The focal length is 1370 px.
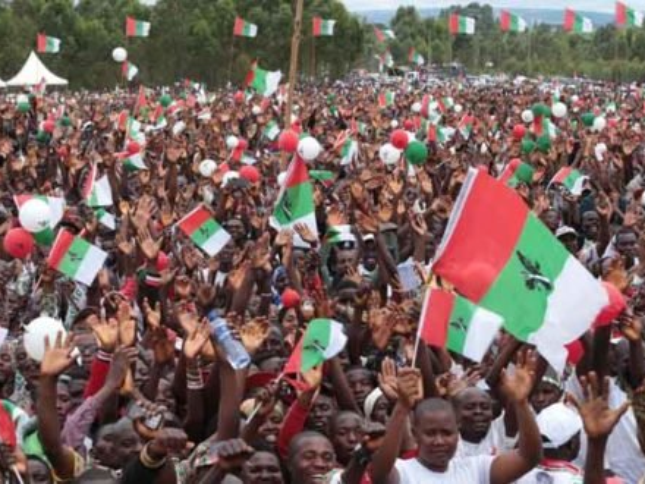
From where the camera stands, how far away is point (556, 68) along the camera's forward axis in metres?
78.2

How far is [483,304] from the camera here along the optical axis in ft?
15.9

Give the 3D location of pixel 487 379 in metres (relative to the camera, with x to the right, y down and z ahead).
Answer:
(0.70, 0.58, 5.82)

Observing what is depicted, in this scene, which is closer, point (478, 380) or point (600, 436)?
point (600, 436)

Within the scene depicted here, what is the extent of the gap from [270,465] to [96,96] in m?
38.7

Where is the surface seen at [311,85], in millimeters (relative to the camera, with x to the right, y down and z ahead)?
(-385, -5460, 48019)

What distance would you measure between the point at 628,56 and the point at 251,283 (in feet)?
242

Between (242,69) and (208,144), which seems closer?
(208,144)

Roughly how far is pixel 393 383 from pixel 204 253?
5.00 m

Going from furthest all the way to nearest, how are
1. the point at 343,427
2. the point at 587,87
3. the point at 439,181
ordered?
the point at 587,87
the point at 439,181
the point at 343,427

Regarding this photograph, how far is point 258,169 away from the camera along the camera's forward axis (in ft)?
44.3

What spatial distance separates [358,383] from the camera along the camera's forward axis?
588 centimetres

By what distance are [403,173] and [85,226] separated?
337 centimetres

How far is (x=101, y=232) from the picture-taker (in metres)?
10.3

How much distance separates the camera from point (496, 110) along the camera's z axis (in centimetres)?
2628

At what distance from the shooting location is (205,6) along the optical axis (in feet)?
190

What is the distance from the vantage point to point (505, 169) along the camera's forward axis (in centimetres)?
1251

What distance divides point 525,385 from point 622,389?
1.40m

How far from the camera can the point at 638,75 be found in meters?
65.0

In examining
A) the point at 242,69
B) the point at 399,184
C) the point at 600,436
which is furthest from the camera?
the point at 242,69

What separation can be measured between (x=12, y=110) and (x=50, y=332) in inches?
718

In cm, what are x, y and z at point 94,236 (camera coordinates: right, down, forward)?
(-162, -4, 970)

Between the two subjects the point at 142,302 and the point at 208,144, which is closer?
the point at 142,302
